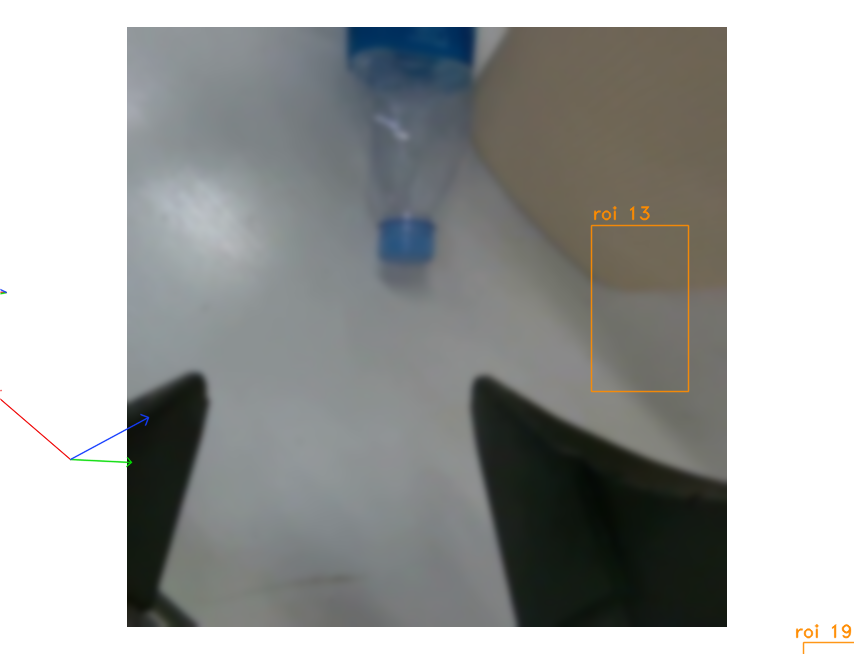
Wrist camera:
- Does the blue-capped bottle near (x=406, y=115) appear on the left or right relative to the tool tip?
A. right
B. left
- A
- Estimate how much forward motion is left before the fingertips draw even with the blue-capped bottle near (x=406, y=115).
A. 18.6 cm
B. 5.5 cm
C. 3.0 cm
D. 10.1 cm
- A
